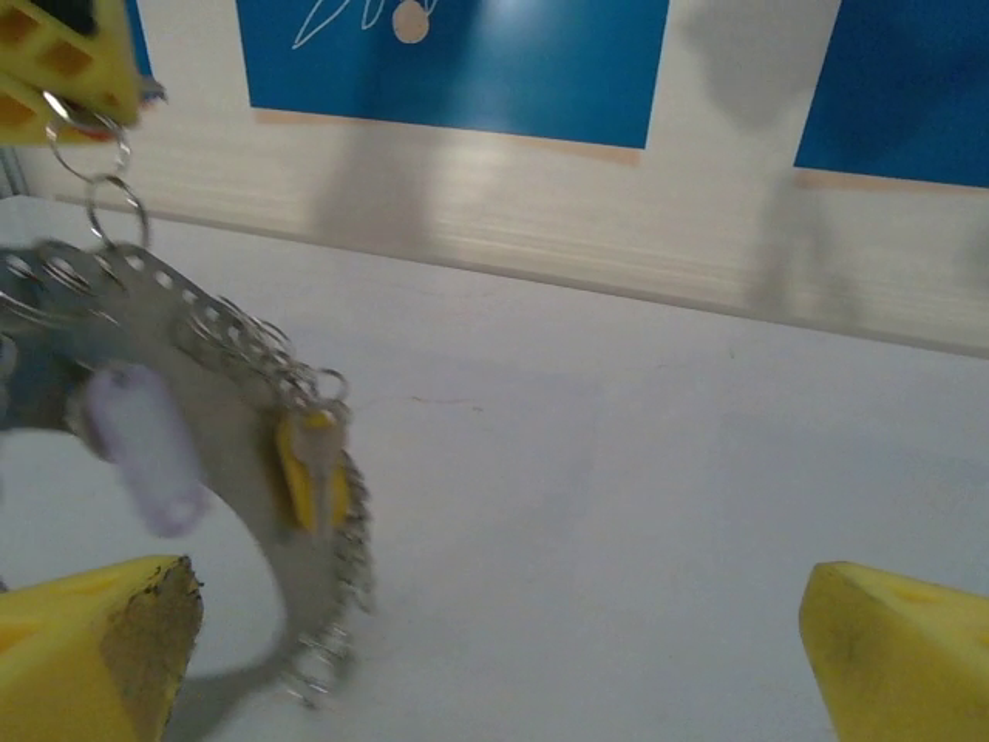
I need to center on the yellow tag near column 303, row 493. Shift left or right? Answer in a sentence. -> The yellow tag near column 303, row 493 is positioned to the gripper's left.
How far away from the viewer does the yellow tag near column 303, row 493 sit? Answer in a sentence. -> In this image, the depth of the yellow tag near column 303, row 493 is roughly 0.195 m.
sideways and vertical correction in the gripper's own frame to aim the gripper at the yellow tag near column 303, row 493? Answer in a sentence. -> In the end effector's frame, pointing the fingers straight at the yellow tag near column 303, row 493 calls for a shift of 0.063 m to the left and 0.051 m down.
